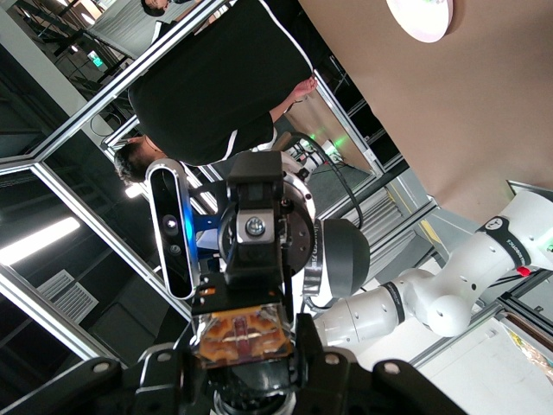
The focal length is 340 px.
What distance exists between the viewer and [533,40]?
0.507m

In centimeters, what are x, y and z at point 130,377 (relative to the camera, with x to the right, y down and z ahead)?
(-5.0, 5.7, 11.2)

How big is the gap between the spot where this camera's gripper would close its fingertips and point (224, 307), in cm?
4.8

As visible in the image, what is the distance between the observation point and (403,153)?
4.444ft

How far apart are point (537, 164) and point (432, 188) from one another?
0.650 metres

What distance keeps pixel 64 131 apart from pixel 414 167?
54.85 inches

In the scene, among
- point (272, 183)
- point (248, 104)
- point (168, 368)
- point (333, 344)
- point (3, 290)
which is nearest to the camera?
point (168, 368)

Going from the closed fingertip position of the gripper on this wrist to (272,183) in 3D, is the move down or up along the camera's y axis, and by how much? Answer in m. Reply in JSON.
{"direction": "up", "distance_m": 0.071}

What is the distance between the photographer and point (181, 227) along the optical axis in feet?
0.685

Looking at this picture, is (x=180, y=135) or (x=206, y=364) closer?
(x=206, y=364)

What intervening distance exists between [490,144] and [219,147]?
94.3 cm

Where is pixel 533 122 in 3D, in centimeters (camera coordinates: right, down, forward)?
(47.6, -16.1, 61.8)

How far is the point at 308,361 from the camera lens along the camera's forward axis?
0.379 feet

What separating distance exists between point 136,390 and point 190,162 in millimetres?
1350

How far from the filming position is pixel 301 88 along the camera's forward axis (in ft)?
4.767

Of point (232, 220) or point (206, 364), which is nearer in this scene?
point (206, 364)

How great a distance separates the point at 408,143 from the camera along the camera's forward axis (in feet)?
4.070

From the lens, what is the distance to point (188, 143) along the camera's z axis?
131.6cm

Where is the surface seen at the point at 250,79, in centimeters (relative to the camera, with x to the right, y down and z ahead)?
(-10.7, -48.3, 125.2)

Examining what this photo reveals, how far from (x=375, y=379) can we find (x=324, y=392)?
0.070ft

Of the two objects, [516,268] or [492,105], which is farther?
[516,268]

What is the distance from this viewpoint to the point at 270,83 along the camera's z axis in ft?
4.166

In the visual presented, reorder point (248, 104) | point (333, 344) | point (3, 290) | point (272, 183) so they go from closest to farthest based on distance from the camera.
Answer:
point (272, 183) → point (333, 344) → point (3, 290) → point (248, 104)

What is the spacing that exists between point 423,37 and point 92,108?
3.799ft

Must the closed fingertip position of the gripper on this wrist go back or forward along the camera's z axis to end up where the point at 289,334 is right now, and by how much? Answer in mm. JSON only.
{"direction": "back", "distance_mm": 41}

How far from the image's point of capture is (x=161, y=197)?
20.6 centimetres

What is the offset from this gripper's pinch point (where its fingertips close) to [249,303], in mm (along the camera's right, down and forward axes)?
(0, -24, -38)
